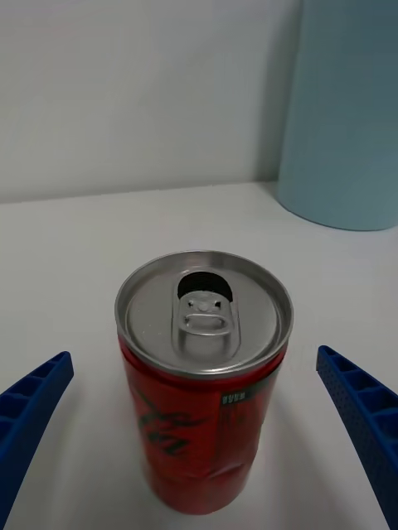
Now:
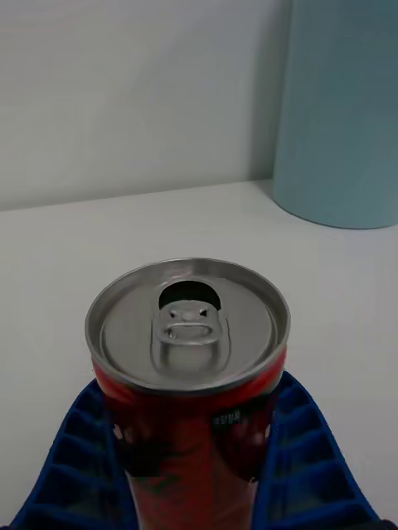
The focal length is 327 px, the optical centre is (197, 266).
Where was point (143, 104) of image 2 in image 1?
[156, 105]
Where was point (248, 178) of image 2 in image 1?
[253, 179]
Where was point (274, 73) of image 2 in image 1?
[283, 79]
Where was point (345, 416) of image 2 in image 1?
hidden
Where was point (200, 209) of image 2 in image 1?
[207, 207]
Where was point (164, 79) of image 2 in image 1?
[177, 82]
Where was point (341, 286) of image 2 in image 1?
[340, 282]
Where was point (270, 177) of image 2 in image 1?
[276, 179]
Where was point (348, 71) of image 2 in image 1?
[353, 80]
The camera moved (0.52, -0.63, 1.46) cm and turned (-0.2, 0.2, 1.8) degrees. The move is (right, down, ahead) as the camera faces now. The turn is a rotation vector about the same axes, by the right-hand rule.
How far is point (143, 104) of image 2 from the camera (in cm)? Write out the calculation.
In image 1: (156, 105)
Lens distortion: small
With the camera's turn undone = (156, 105) rotated by (0.2, -0.2, -1.8) degrees = (150, 105)
Disparity in x = 150 - 143 = 7 px, too small to triangulate
Depth ≈ 34.1 cm
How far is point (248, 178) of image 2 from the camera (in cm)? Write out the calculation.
In image 1: (253, 179)
Lens distortion: small
With the camera's turn undone = (253, 179) rotated by (0.2, -0.2, -1.8) degrees = (249, 176)
Disparity in y = 176 - 178 = -2 px, too small to triangulate
Depth ≈ 42.5 cm
